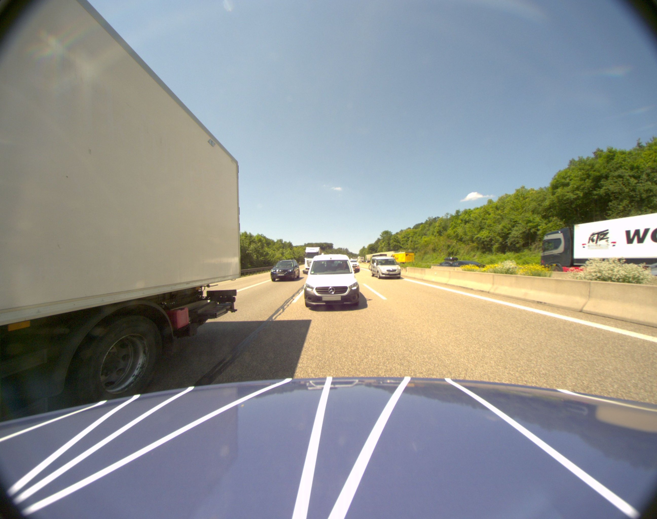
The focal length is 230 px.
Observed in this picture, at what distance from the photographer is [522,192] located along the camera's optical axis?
45885mm

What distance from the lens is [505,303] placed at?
8.16 m

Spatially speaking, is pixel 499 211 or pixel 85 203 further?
pixel 499 211

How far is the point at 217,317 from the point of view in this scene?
4.72 meters

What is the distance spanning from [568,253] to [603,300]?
53.6ft

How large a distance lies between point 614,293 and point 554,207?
145ft

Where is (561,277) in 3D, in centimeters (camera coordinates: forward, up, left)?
(880, -60, -885)

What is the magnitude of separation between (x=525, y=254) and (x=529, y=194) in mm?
20328

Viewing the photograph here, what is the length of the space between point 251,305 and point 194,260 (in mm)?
5605

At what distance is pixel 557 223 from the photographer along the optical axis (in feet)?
116

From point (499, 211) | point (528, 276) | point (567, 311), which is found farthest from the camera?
point (499, 211)

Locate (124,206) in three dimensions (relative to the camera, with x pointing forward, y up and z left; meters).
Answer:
(2.46, 0.60, 2.18)

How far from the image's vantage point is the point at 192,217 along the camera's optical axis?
3.67 metres

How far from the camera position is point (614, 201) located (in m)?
28.9

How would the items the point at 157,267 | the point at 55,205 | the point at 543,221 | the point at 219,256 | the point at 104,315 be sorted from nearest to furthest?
1. the point at 55,205
2. the point at 104,315
3. the point at 157,267
4. the point at 219,256
5. the point at 543,221

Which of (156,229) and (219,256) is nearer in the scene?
(156,229)

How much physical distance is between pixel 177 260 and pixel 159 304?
0.65 m

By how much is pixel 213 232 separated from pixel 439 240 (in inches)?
3304

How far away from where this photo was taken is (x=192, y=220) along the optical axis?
365 centimetres

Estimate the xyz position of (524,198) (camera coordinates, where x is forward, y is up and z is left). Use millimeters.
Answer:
(46075, 12603, -38930)

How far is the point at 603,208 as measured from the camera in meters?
32.2

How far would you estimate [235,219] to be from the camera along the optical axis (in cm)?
526
